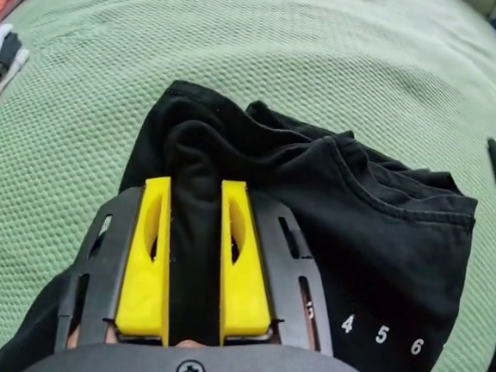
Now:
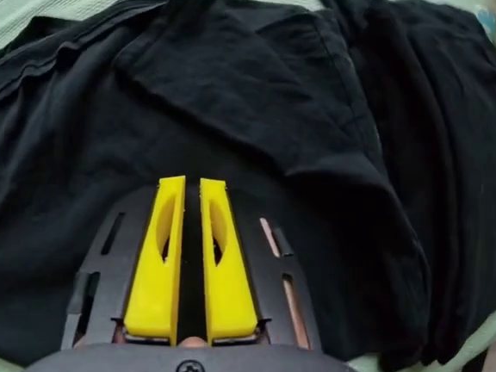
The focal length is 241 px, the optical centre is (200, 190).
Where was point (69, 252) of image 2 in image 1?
hidden
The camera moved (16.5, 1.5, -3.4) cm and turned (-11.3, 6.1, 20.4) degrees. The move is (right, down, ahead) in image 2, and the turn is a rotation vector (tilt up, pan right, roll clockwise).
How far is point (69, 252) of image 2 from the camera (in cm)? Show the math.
In image 1: hidden, so can't triangulate
Depth by eye ≈ 18.4 cm
